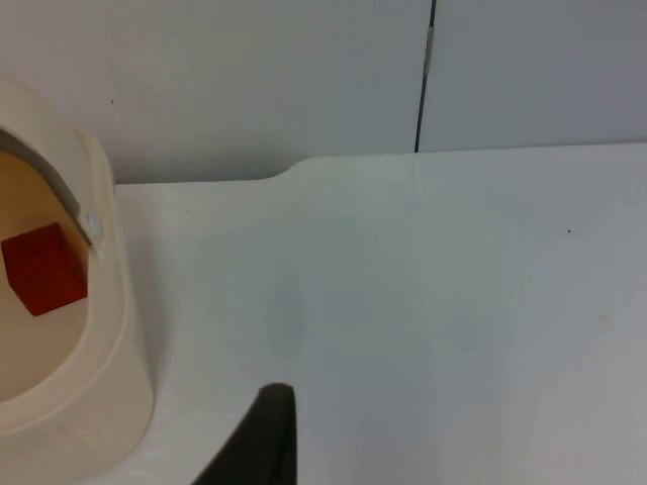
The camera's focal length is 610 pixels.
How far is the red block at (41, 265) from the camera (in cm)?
50.3
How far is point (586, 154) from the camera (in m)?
0.625
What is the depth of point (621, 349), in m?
0.490
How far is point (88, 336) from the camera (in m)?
0.357
